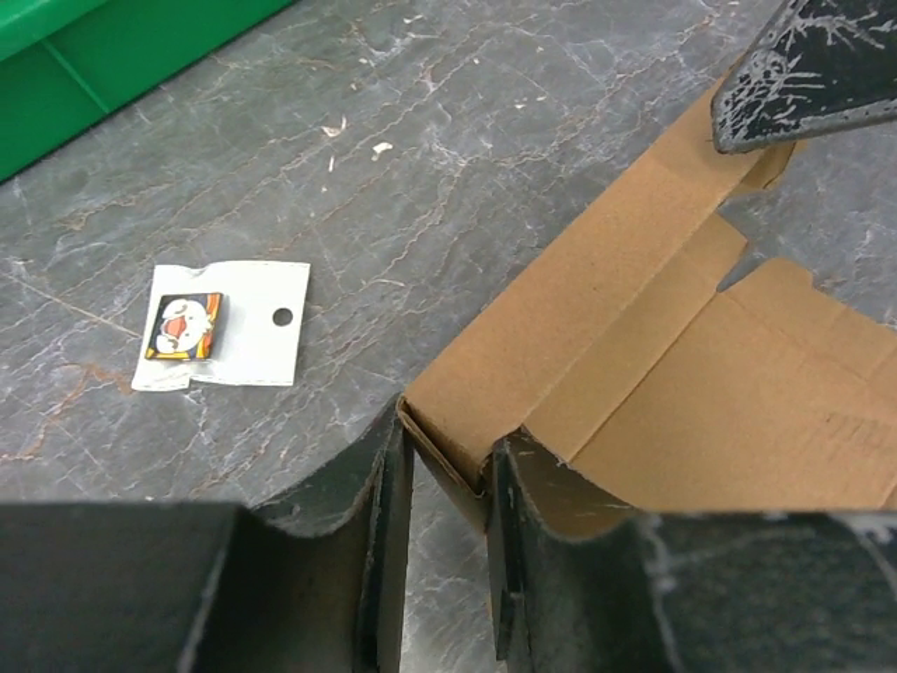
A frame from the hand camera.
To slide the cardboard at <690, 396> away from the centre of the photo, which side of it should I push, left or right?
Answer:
left
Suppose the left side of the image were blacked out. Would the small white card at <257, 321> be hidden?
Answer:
yes
